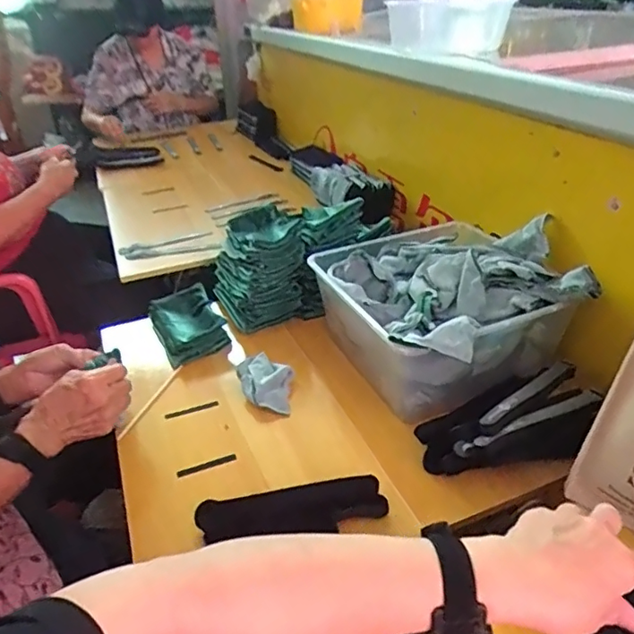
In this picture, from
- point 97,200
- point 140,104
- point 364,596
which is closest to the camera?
point 364,596

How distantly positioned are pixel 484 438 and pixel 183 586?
1.309 ft

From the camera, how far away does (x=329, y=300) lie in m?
0.852

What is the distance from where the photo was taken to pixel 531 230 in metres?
0.782

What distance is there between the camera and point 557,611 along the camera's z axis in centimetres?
35.6

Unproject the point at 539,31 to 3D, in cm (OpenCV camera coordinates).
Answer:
(97.7, -125.2, 238.8)

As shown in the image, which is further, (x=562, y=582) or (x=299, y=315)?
(x=299, y=315)

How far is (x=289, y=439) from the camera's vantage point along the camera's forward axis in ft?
3.191

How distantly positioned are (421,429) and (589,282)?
290mm

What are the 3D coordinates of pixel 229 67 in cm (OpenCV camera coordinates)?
(-42.1, -120.2, 262.2)

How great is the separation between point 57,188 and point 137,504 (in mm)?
716

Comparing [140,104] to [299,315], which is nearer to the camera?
[299,315]

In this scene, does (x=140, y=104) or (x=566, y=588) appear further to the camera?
(x=140, y=104)

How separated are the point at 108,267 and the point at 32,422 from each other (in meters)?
0.849

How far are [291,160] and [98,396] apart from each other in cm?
109.8

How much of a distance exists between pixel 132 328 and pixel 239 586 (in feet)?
2.613

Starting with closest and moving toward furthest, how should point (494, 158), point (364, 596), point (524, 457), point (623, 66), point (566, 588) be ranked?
1. point (364, 596)
2. point (566, 588)
3. point (524, 457)
4. point (623, 66)
5. point (494, 158)

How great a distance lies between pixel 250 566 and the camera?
32.5cm

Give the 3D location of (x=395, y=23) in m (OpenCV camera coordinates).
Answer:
(0.150, -0.563, 1.045)

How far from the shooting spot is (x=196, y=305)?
97.4 cm

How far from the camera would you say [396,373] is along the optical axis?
0.712 meters

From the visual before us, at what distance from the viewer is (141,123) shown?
7.362 ft

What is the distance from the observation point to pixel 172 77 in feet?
6.572
